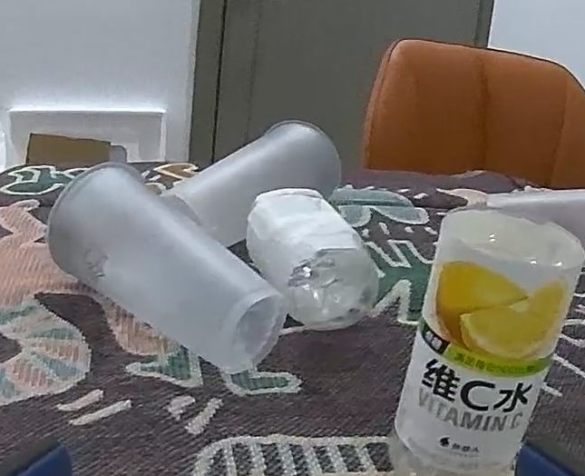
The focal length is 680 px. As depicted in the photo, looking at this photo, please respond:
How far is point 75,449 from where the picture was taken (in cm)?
29.7

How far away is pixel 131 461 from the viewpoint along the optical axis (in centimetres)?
29.6

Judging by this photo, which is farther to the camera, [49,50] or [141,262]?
[49,50]

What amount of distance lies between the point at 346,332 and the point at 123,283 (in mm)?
147

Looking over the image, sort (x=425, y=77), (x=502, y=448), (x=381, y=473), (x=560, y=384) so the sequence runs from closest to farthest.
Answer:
(x=502, y=448) → (x=381, y=473) → (x=560, y=384) → (x=425, y=77)

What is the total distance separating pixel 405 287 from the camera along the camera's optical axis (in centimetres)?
49.6

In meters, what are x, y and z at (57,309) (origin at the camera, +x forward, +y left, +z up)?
(0.417, 0.152, -0.045)

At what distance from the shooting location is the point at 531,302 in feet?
0.812

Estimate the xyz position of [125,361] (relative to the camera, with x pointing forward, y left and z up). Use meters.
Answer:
(0.376, 0.096, -0.070)

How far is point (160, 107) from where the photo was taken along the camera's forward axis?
1.883 meters

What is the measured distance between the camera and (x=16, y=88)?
1.778m

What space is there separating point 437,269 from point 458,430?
2.73 inches

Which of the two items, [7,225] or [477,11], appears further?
[477,11]

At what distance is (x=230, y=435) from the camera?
1.057 ft

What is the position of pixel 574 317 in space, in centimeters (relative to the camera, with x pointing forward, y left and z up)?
(48.2, -21.5, -5.8)

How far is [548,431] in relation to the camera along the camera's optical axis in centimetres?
34.9

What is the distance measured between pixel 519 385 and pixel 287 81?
1.745 meters

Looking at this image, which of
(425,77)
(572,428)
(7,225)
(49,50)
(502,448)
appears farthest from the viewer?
(49,50)

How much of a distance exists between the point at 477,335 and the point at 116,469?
0.171 m

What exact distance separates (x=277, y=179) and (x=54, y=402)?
0.267m

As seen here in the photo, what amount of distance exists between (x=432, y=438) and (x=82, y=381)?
190 mm

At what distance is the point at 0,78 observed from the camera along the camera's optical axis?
5.768ft

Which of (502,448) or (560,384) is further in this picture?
(560,384)
